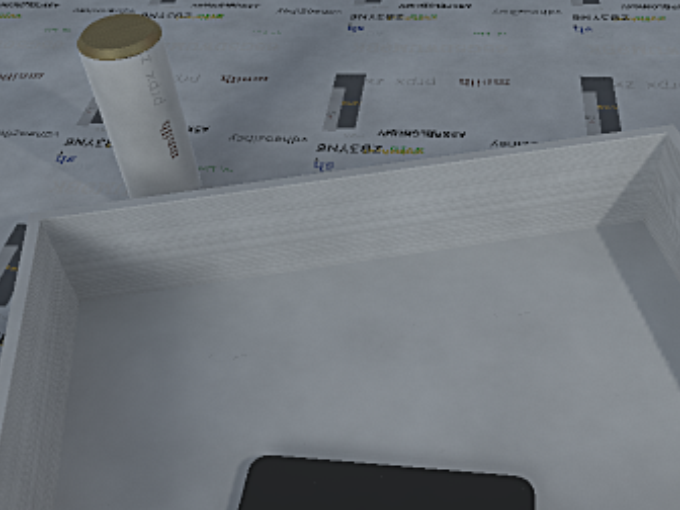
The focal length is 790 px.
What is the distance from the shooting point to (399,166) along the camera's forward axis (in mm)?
492

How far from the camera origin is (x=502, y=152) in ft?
1.62

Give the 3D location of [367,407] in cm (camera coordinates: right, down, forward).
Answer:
(1.6, 8.8, 45.0)

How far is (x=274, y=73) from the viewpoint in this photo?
724 mm

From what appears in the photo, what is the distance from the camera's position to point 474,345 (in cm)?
47.7

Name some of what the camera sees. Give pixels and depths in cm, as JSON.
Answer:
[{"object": "can", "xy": [140, 104], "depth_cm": 52.3}]

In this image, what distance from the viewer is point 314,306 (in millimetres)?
511

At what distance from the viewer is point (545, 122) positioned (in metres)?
0.64

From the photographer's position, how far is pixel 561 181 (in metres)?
0.51

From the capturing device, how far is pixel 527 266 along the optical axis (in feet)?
1.72
